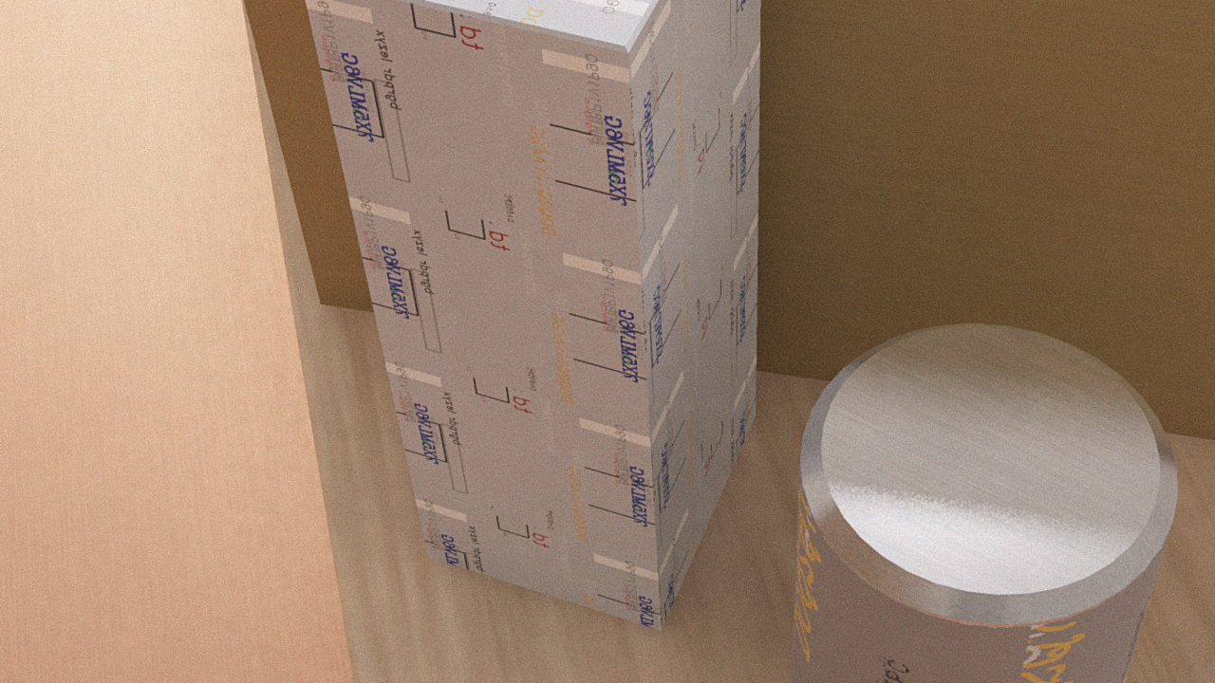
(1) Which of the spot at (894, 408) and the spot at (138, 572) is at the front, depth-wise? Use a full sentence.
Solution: Of the spot at (894, 408) and the spot at (138, 572), the one in front from the camera's view is the spot at (894, 408).
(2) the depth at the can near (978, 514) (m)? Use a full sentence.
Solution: The camera is separated from the can near (978, 514) by 0.37 m.
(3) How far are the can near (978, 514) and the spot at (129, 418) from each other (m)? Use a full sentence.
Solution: The vector from the can near (978, 514) to the spot at (129, 418) has a length of 1.02 m.
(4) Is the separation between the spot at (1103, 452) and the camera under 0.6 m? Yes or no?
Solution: Yes.
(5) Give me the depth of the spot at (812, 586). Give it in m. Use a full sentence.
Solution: From the lens, the spot at (812, 586) is about 0.40 m away.
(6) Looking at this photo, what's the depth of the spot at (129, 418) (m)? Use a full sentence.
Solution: The spot at (129, 418) sits 1.31 m from the camera.
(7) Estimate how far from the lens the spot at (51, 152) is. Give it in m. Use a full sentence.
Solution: The spot at (51, 152) appears at a camera distance of 1.48 m.
